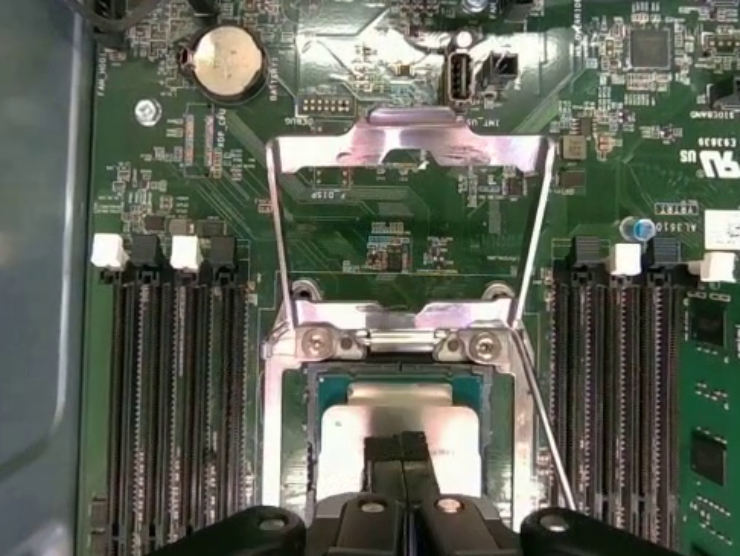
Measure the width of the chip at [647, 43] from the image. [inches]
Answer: 0.5
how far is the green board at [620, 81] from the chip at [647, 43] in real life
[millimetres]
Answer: 14
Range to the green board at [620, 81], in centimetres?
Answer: 17.6
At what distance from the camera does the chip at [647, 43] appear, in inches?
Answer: 6.9
